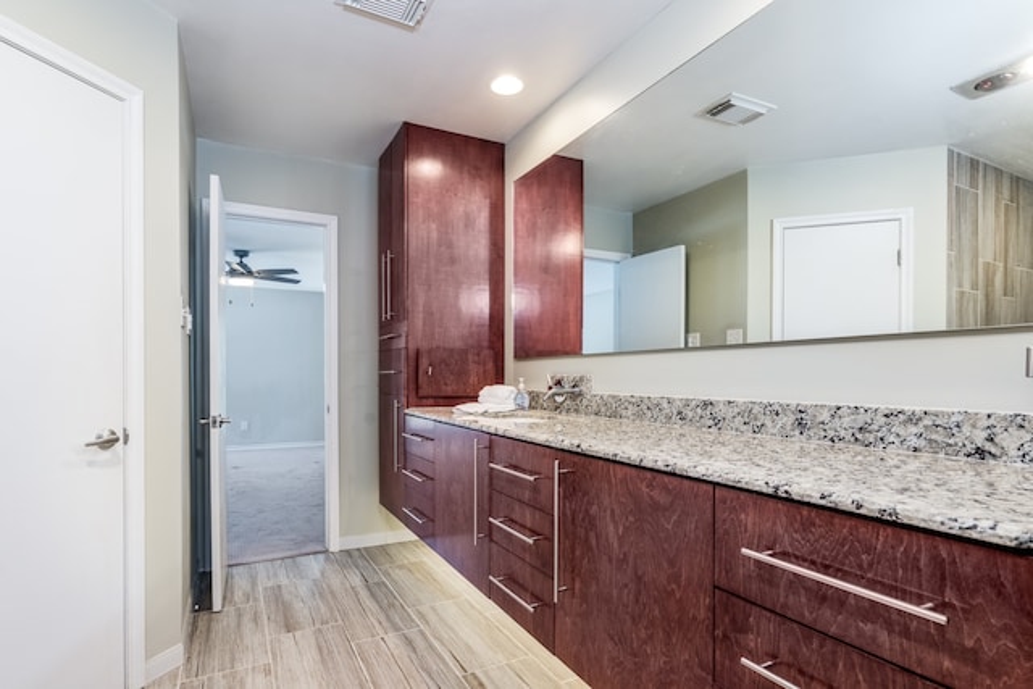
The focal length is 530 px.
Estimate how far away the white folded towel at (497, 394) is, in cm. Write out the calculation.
Endpoints: (478, 392), (515, 396)
Physical size: about 18.6 cm
Size in pixels = sqrt((515 - 478)^2 + (396 - 392)^2) = 37 px
Distance = focal length * physical size / size in pixels = 530 * 18.6 / 37 = 266.4 cm
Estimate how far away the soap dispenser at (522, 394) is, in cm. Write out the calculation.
Endpoints: (522, 377), (521, 410)
Physical size: about 16.6 cm
Size in pixels = sqrt((522 - 521)^2 + (410 - 377)^2) = 33 px
Distance = focal length * physical size / size in pixels = 530 * 16.6 / 33 = 266.6 cm
